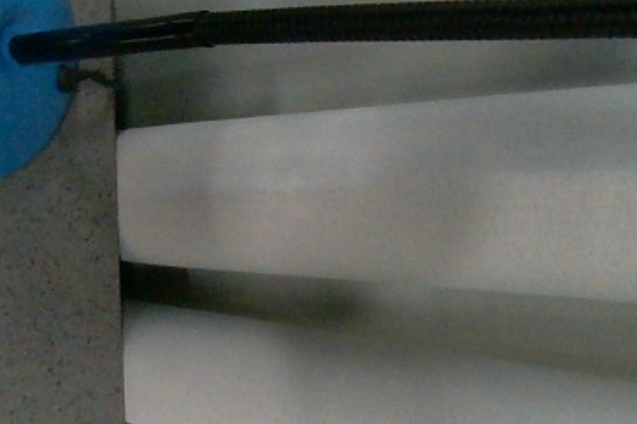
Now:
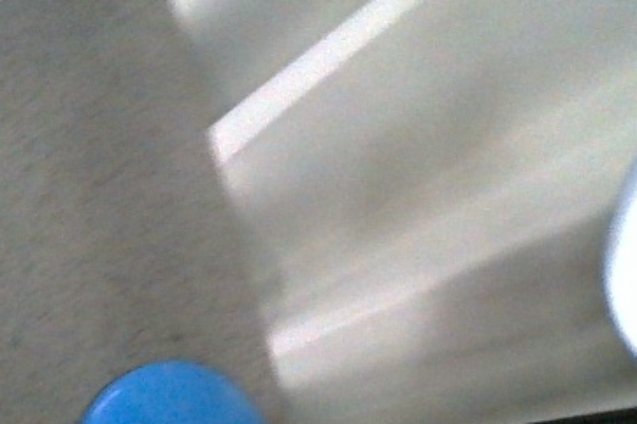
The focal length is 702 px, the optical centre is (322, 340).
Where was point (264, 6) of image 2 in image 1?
out of view
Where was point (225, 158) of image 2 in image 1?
out of view
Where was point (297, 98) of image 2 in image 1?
out of view
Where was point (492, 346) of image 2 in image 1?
out of view
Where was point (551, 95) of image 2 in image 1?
out of view
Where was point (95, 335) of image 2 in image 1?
out of view
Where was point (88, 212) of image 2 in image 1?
out of view
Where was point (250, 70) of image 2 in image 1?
out of view
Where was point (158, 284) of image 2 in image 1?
out of view
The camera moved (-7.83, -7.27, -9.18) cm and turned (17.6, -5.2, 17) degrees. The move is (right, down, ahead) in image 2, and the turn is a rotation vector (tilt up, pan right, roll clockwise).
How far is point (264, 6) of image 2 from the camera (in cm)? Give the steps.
Match in image 1: out of view, so can't triangulate
Depth by eye ≈ 50.5 cm
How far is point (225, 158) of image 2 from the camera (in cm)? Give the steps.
Match in image 1: out of view, so can't triangulate
Depth by eye ≈ 51.6 cm
